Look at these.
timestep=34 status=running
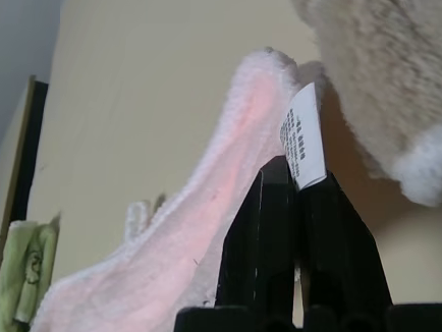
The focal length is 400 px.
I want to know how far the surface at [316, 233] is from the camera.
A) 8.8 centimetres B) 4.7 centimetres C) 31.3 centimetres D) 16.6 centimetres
A
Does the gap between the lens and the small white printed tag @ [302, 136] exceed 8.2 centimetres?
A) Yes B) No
A
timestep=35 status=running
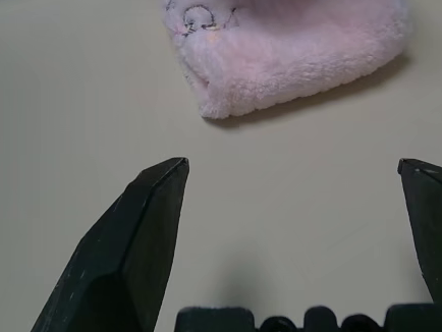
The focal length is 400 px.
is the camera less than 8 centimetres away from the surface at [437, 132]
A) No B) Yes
A
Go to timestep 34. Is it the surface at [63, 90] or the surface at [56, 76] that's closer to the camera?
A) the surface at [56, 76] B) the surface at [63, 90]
B
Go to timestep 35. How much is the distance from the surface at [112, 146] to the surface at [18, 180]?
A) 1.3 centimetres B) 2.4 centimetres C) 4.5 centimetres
C
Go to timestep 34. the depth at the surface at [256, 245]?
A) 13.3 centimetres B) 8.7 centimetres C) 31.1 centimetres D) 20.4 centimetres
B
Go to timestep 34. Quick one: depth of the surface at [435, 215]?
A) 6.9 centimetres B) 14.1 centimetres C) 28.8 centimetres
B
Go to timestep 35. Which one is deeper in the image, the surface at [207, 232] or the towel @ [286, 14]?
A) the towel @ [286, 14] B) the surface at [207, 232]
A
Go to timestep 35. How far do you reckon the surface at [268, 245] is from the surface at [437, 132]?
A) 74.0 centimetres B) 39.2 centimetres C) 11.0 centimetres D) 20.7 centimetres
C
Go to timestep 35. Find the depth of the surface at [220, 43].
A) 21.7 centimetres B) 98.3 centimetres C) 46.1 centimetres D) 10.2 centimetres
A
